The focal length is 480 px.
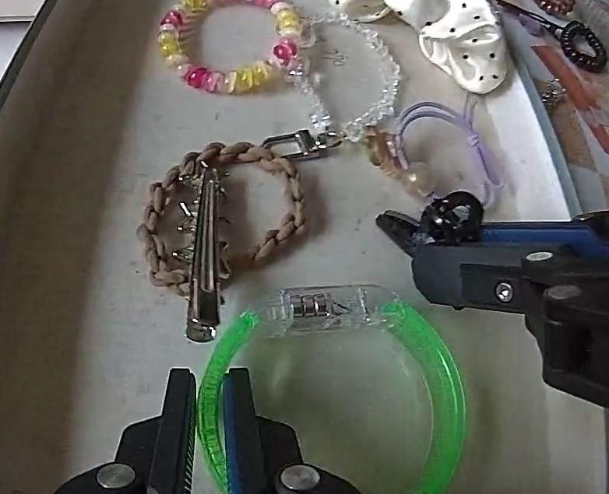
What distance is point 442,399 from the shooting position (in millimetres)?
141

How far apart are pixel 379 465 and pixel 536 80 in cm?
24.2

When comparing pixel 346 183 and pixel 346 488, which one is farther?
pixel 346 183

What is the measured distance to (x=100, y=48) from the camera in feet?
0.602

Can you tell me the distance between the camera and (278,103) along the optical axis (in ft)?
0.610

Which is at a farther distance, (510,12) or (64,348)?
(510,12)

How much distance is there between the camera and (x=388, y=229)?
167 mm

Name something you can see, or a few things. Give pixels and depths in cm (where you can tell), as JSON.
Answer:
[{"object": "pink-yellow bead bracelet", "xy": [226, 36]}, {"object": "green plastic bangle", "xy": [444, 390]}, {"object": "white dotted scrunchie", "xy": [424, 1], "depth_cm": 19.0}, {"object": "clear crystal bracelet", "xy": [362, 79]}, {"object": "shallow grey tray", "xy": [19, 56], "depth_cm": 13.5}, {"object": "metal hair clip", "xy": [206, 266], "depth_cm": 13.7}]

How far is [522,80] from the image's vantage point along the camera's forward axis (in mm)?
199

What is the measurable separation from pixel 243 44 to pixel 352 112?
0.057 meters

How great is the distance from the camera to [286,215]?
160mm

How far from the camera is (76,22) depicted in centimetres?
17.6

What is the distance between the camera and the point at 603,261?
9.3 cm

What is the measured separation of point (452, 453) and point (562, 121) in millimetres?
206

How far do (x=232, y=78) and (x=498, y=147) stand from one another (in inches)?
4.87

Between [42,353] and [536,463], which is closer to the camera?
[42,353]

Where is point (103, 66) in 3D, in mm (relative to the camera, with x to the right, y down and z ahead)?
(-81, -77, 178)

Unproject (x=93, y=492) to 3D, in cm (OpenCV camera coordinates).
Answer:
(-3.3, 4.1, 6.6)
